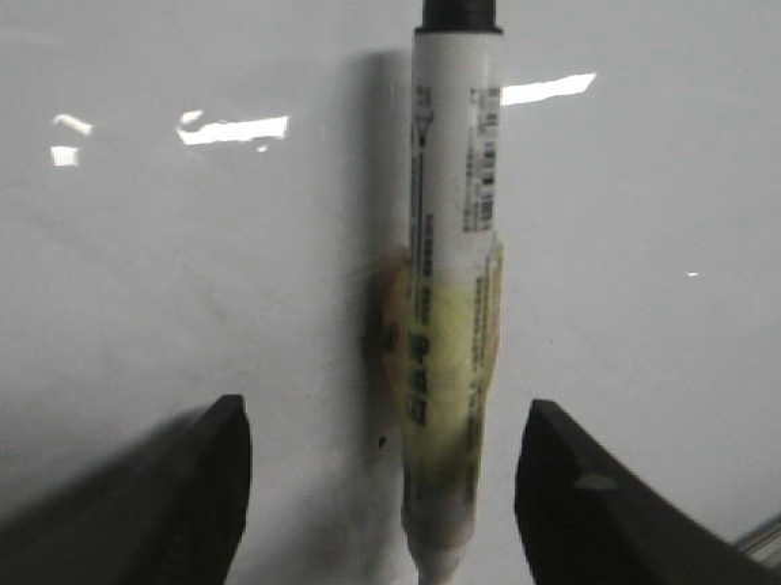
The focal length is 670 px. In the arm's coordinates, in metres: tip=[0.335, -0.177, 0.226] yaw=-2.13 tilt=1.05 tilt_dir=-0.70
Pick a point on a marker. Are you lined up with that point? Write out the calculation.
Marker: at (457, 257)
Going straight down, the gripper lands at: (332, 521)
Gap right in the image ≈ 0.005 m
Gap up in the image ≈ 0.027 m
Image right, in the arm's axes = (cos(yaw), sin(yaw)) = (cos(-2.13), sin(-2.13)) = (-0.531, -0.848)
Image up, in the arm's axes = (-sin(yaw), cos(yaw)) = (0.848, -0.531)
Move = gap right * image right + gap up * image up = 0.005 * (-0.531, -0.848) + 0.027 * (0.848, -0.531) = (0.020, -0.019) m
New position = tip + move = (0.335, -0.177) + (0.020, -0.019) = (0.355, -0.196) m
Length of the move = sqrt(0.020^2 + (-0.019)^2) = 0.028 m
Lined up (within 0.02 m)? 0.028 >= 0.02, so no
